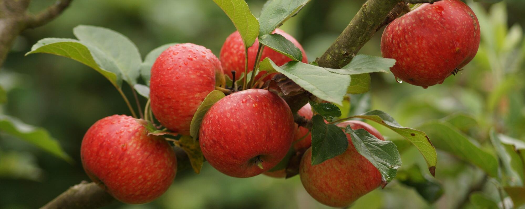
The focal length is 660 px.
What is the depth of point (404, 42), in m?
0.434
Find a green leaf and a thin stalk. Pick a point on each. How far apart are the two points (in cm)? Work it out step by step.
Green leaf: pixel (75, 54), depth ≈ 49.7 cm
Thin stalk: pixel (256, 63), depth ≈ 46.6 cm
Offset across the image ≈ 13.7 cm
Depth offset = 49.7 - 46.6 = 3.1 cm
Total distance = √(offset across the image² + depth offset²) = √(13.7² + 3.1²) = 14.0 cm
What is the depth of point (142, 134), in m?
0.492
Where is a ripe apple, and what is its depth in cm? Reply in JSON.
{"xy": [127, 159], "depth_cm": 48.0}
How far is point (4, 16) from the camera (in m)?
0.571
